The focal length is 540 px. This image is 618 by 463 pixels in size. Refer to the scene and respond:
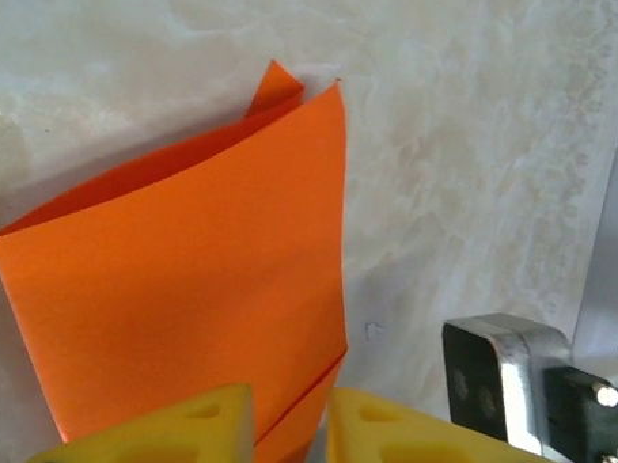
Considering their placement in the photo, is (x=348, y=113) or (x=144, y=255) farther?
(x=348, y=113)

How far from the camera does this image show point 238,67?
0.123 meters

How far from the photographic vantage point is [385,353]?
221mm

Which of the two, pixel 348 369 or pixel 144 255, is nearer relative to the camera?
pixel 144 255

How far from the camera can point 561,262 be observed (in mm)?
453

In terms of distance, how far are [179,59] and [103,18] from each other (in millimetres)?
18

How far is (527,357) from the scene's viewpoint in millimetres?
150

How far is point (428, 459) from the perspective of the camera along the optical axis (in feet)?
0.242

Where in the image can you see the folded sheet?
[188, 281]

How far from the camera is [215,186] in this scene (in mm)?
123

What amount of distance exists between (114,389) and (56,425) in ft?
0.043

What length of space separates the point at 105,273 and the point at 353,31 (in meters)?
0.099

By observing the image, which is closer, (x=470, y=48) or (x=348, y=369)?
(x=348, y=369)

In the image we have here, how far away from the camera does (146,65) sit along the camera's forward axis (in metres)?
0.103

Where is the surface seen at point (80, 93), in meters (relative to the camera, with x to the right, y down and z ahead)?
(-0.041, -0.025, 0.094)

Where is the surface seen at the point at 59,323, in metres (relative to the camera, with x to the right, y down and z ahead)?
(-0.047, 0.018, 0.099)

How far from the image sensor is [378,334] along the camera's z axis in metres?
0.211

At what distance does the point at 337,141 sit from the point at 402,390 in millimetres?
135
